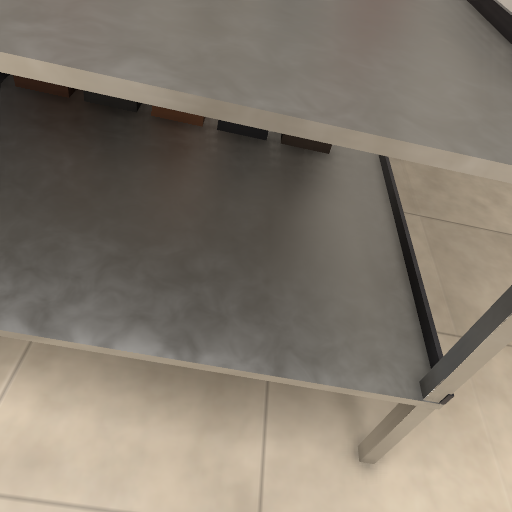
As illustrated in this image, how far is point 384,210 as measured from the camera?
1079 mm

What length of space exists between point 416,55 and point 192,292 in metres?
0.515

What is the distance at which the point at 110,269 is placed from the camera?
778 mm

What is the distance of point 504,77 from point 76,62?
541 mm

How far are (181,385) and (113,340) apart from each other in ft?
1.090

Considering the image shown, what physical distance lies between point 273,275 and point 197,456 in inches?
15.78

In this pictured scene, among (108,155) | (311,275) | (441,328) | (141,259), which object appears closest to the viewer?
(141,259)

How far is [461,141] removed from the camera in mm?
409

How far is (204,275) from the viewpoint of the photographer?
31.98 inches

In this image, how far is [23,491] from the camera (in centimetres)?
76.8

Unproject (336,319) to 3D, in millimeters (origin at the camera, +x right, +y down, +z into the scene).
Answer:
(151, 119, 800)

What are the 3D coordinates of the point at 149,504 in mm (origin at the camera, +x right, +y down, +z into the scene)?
(-198, 462, 792)

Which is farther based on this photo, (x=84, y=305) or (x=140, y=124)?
(x=140, y=124)

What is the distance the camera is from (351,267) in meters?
0.908

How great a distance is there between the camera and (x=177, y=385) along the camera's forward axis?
964 millimetres

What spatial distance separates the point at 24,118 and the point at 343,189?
2.690ft

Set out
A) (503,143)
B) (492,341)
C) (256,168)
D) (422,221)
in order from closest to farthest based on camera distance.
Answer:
(503,143) → (492,341) → (256,168) → (422,221)

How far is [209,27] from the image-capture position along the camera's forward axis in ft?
1.613

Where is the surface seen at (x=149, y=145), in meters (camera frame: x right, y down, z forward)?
(-0.269, -0.280, 1.077)

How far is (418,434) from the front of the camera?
0.996m

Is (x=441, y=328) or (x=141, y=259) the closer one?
(x=141, y=259)

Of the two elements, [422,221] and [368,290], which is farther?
[422,221]

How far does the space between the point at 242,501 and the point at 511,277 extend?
1.186 meters
